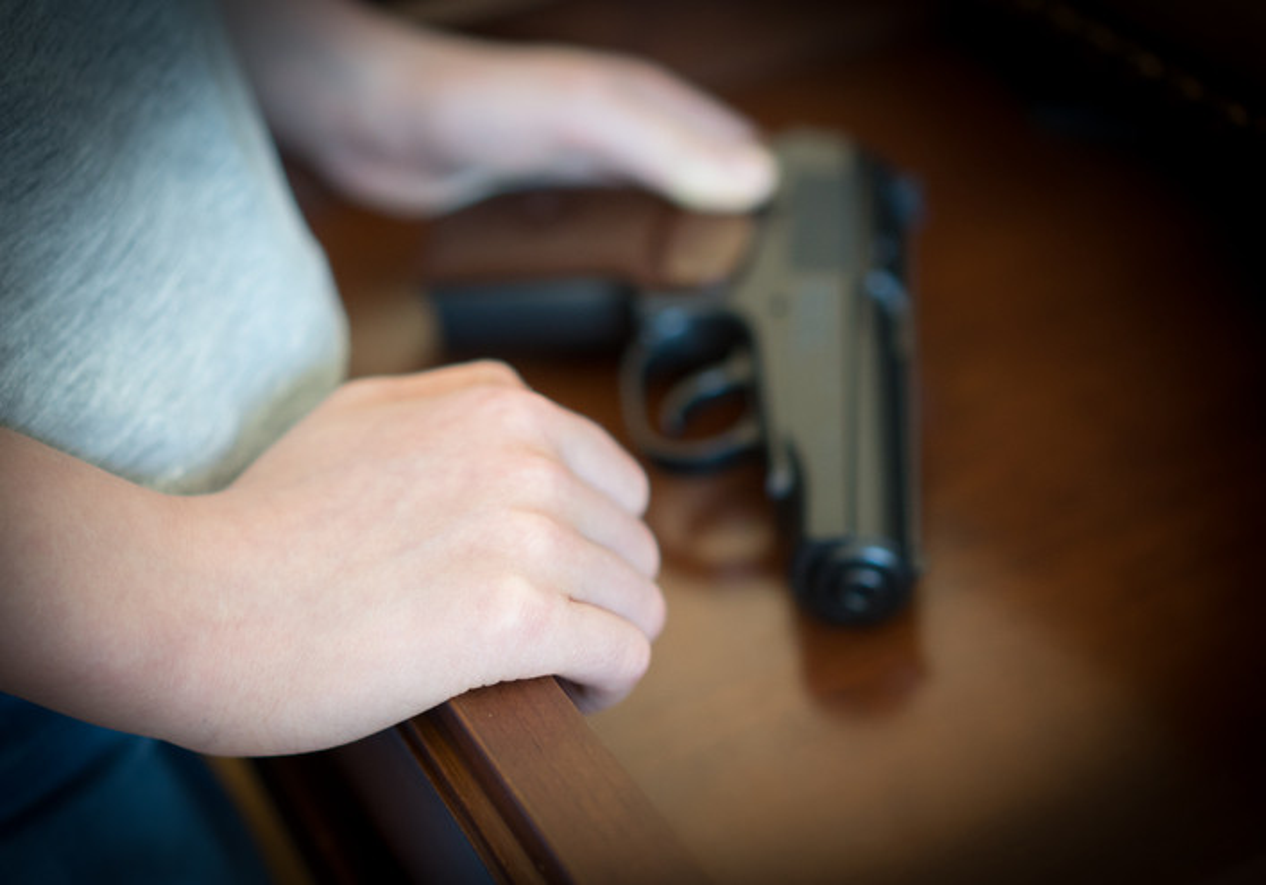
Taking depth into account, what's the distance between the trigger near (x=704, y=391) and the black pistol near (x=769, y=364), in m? 0.021 m
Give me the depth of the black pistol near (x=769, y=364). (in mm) 438 mm
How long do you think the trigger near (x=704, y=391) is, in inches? 1.2 in
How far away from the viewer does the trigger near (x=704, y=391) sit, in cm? 45.0 cm
